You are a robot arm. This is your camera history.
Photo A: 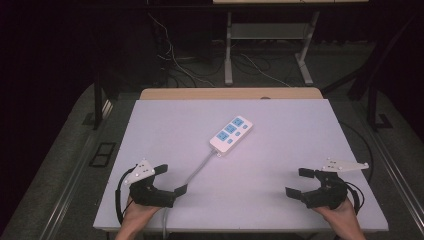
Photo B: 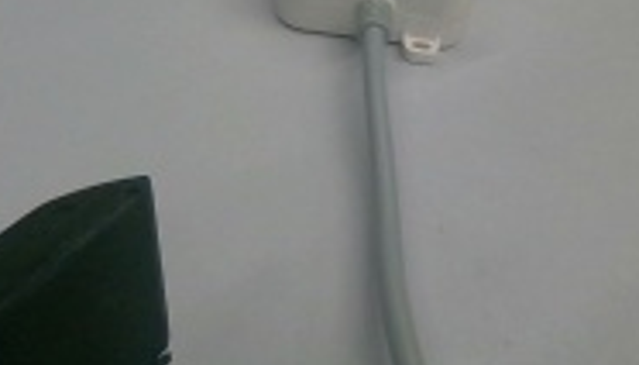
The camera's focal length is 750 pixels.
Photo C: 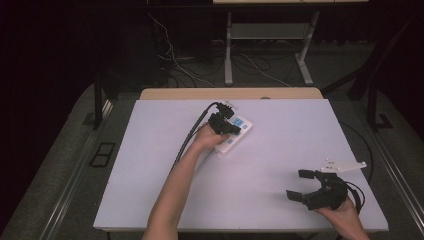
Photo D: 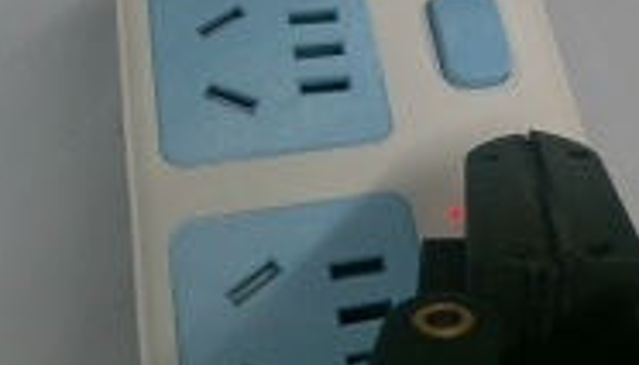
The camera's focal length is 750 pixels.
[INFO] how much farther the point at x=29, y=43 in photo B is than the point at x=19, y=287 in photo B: 0.19 metres
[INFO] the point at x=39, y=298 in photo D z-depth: 0.13 metres
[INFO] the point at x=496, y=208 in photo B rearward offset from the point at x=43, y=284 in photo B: 0.15 metres
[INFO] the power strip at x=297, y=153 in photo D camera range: 0.11 metres
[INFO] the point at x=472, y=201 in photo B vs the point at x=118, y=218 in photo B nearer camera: The point at x=118, y=218 in photo B
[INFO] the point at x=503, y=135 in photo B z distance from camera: 0.25 metres
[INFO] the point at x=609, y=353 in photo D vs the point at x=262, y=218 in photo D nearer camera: The point at x=609, y=353 in photo D
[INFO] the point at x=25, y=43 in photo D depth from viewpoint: 0.15 metres
